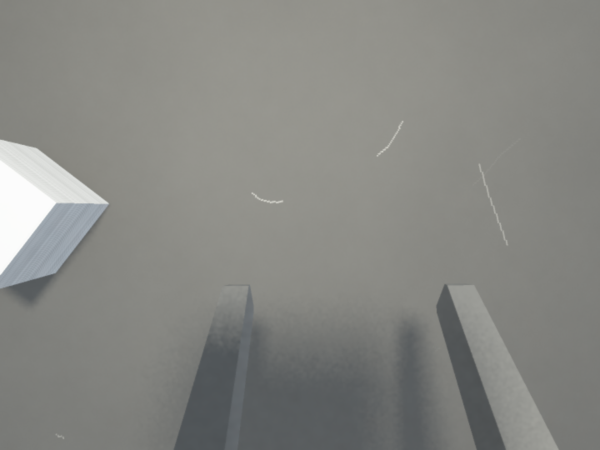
dist pixel (417,84) to the block at (39,213) ... 6 in
the block at (39,213) camera depth ... 5 in
distance between pixel (557,2) and pixel (61,52) ... 9 in
distance from pixel (392,302) to pixel (337,27) ... 5 in
